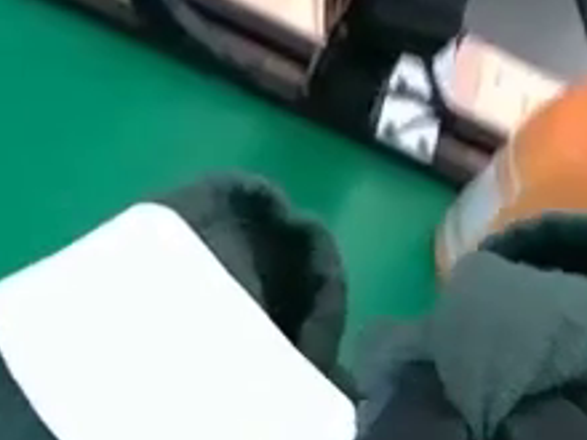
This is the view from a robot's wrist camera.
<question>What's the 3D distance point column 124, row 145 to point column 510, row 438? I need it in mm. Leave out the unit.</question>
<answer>569</answer>
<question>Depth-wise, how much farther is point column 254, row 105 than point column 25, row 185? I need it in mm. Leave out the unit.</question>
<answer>102</answer>
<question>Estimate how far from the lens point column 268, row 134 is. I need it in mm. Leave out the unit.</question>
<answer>673</answer>
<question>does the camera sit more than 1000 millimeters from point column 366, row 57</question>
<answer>nope</answer>
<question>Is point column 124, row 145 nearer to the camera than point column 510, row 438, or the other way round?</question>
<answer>point column 510, row 438</answer>
